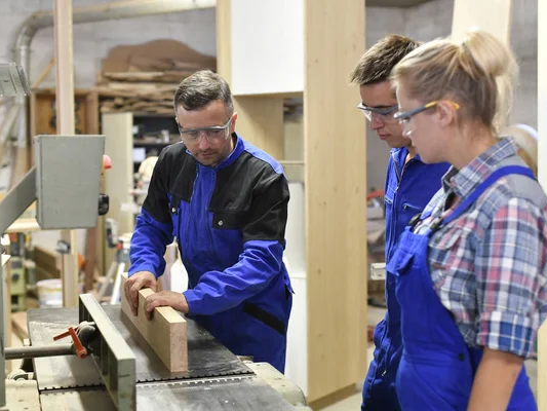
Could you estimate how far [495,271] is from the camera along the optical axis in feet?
3.61

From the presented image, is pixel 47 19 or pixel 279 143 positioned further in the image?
pixel 47 19

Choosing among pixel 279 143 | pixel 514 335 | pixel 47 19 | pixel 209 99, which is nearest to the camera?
pixel 514 335

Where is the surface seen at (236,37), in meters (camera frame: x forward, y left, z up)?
(3.68, 0.19, 0.88)

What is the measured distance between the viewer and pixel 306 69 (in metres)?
3.47

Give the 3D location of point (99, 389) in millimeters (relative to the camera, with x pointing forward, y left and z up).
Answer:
(1542, 385, -406)

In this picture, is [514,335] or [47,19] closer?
[514,335]

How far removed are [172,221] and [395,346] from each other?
89 cm

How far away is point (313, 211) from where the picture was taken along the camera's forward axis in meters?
3.57

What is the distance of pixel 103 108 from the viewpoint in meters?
6.62

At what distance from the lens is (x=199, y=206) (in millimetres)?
2051

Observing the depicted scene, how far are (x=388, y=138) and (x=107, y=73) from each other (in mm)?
5463

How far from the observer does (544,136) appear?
2.43m

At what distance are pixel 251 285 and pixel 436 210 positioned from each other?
2.34 feet

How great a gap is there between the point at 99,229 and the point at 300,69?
3.71 meters

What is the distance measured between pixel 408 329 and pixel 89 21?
586 centimetres

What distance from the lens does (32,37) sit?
6.54m

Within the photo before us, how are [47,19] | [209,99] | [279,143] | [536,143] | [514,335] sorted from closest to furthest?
1. [514,335]
2. [209,99]
3. [536,143]
4. [279,143]
5. [47,19]

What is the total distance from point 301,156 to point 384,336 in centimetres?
451

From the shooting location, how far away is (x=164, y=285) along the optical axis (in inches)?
152

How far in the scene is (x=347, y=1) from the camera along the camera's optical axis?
11.9 ft

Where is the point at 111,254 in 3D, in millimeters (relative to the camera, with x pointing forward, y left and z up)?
(6724, 1558, -469)
